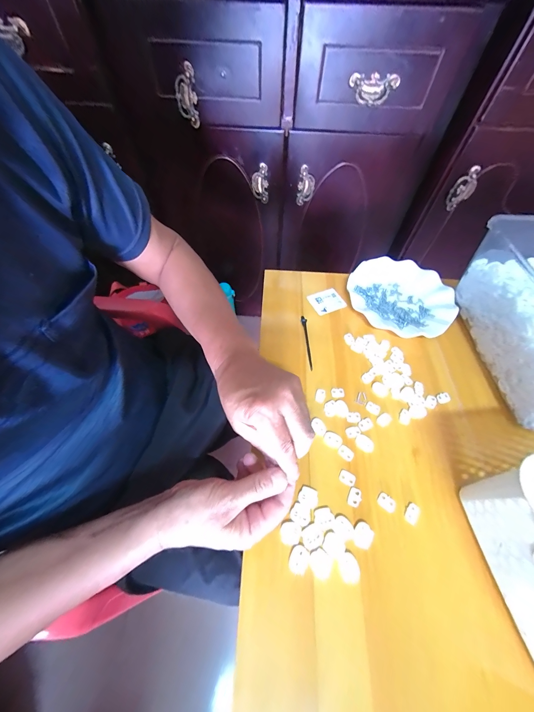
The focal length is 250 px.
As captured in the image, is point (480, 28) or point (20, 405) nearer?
point (20, 405)

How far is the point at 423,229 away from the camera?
2.126ft

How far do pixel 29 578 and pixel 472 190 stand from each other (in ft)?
3.093

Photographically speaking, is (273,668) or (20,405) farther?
(273,668)

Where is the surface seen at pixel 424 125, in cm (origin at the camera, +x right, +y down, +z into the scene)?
(32.4, -47.4, 51.8)

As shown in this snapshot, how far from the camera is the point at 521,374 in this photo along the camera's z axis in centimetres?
33.3

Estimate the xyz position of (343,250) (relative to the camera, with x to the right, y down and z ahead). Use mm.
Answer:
(215, -294, 706)

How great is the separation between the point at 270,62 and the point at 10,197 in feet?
1.774

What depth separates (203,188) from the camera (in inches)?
24.25

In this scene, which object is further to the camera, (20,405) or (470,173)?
(470,173)

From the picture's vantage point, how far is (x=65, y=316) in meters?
0.231

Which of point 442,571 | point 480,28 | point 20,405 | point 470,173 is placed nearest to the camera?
point 20,405

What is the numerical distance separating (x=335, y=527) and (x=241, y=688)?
15.4 cm

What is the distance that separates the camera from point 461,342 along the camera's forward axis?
1.401 ft

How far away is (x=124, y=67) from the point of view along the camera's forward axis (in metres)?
0.462

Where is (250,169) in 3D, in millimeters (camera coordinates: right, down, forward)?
(-39, -451, 609)

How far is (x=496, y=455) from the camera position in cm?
33.2

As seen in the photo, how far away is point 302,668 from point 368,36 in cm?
84.6

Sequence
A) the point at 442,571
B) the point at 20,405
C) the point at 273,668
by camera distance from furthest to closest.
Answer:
1. the point at 442,571
2. the point at 273,668
3. the point at 20,405

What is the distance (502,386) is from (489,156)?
496 mm

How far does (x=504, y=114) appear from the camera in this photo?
1.533 feet

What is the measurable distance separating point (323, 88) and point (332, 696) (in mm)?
855

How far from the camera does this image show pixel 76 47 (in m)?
0.440
